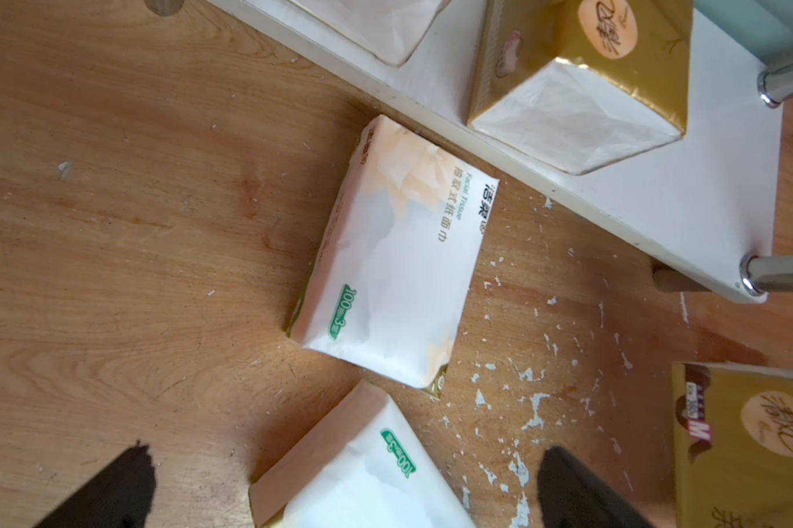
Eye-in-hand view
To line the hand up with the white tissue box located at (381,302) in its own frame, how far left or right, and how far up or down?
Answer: right 0.023 meters, down 0.033 meters
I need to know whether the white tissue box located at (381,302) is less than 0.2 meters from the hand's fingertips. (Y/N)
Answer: Y
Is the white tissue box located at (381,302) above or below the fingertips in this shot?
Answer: above
